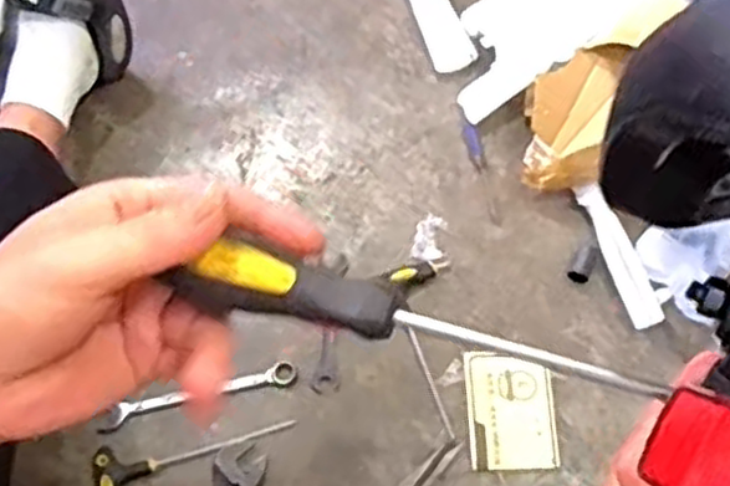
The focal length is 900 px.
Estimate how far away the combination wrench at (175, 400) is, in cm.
94.4
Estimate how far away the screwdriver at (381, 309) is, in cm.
34.7
